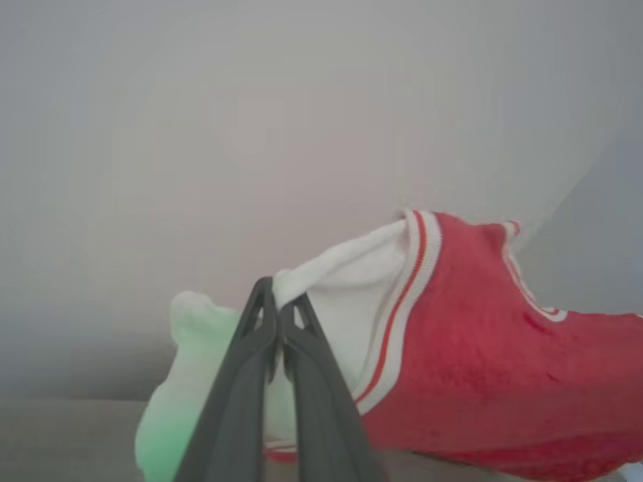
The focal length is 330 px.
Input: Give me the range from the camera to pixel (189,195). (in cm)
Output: 30.6 cm
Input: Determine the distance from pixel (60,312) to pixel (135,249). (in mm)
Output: 118 mm
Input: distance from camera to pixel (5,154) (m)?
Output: 0.237 m
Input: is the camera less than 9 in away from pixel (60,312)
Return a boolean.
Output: false
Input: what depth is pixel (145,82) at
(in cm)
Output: 23.9 cm
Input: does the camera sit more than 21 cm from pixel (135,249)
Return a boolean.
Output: true
